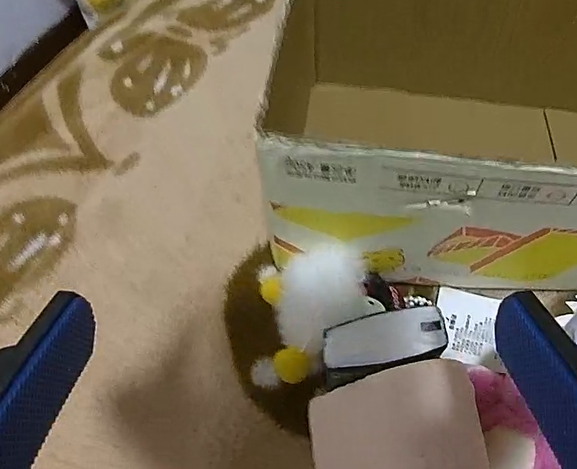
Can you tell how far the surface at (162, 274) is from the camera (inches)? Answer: ~10.4 inches
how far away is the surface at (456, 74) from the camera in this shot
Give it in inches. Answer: ~11.3 inches
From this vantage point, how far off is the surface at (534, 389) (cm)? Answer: ~8.7 centimetres
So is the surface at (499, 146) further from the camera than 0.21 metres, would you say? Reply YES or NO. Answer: YES
